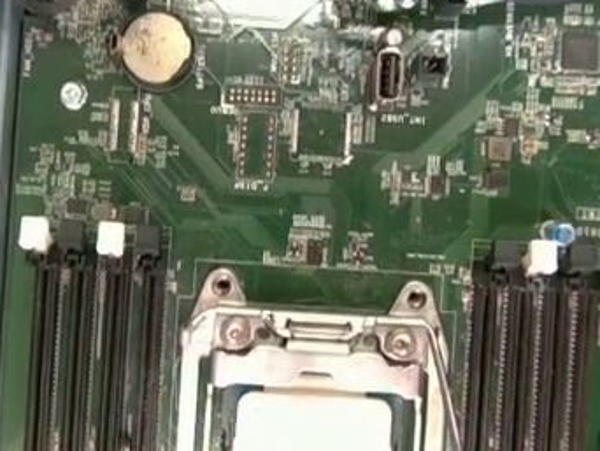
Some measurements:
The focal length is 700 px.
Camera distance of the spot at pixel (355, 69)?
7.9 in.

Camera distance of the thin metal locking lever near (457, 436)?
7.9 in.

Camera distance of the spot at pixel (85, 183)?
7.8 in.

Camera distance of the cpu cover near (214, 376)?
7.6 in.

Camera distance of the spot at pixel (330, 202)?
7.9 in.

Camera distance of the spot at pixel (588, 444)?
7.8 in.

